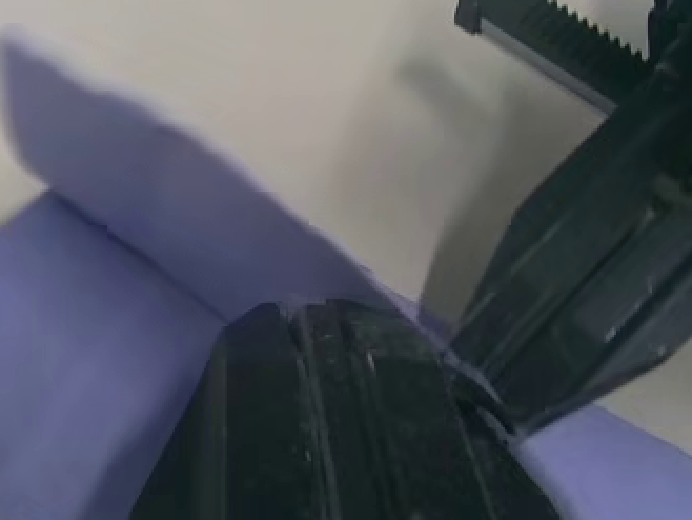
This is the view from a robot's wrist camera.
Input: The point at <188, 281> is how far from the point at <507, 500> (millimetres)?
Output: 61 mm.
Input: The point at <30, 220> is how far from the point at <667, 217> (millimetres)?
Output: 90 mm.
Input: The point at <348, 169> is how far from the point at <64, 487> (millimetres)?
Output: 89 mm.
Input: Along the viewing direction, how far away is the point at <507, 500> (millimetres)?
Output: 63 mm.
